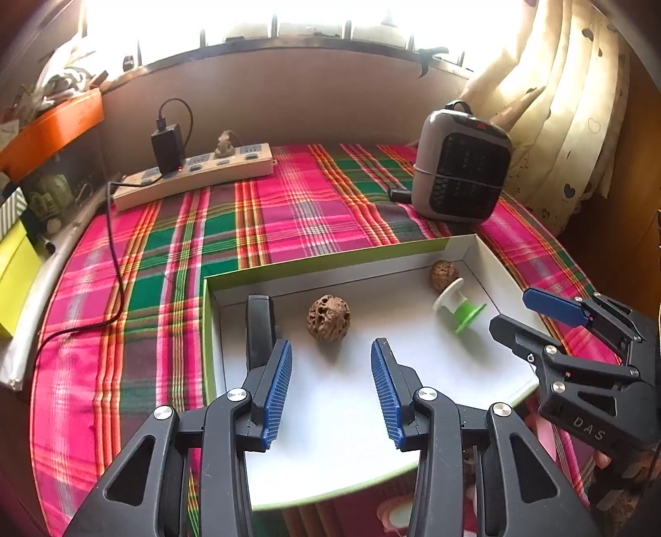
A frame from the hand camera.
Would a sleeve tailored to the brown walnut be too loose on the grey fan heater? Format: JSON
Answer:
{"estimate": "no"}
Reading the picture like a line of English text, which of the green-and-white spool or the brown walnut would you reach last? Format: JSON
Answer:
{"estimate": "the green-and-white spool"}
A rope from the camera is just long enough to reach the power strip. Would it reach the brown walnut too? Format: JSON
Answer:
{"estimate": "yes"}
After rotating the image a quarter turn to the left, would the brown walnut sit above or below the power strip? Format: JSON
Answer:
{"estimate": "above"}
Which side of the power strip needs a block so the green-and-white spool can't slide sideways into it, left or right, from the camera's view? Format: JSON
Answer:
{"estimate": "right"}
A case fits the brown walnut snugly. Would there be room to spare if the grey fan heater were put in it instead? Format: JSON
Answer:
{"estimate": "no"}
